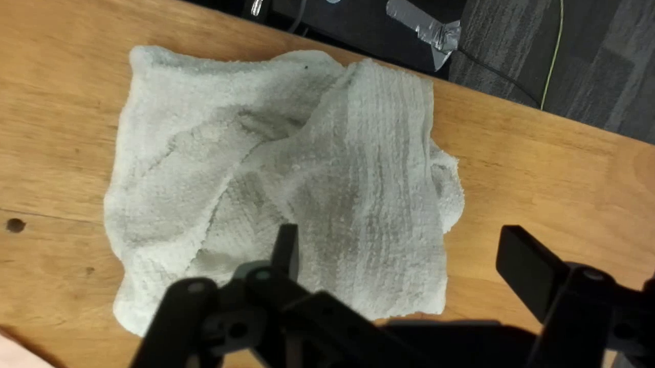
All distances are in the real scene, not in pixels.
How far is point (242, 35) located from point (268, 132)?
0.063 metres

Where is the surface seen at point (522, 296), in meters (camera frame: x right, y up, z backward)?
(0.073, -0.041, -0.141)

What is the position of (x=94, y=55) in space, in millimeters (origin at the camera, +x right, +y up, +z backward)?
(-132, 74, -212)

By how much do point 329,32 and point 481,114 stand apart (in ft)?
0.533

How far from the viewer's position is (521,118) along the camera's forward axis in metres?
0.281

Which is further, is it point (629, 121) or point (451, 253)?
point (629, 121)

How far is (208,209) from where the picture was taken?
8.64 inches

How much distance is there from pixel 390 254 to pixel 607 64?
144.8cm

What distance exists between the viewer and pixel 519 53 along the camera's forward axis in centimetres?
117.1

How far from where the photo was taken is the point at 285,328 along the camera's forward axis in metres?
0.095

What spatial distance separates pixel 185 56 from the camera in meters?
0.206

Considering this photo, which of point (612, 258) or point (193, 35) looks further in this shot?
point (612, 258)

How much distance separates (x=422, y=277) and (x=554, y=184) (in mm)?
178

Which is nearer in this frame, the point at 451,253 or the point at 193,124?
the point at 193,124

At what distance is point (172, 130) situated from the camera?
212 millimetres

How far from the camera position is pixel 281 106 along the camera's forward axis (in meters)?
0.213

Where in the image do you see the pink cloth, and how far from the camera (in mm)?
(18, 353), 238 mm

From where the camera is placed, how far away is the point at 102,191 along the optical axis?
9.07 inches
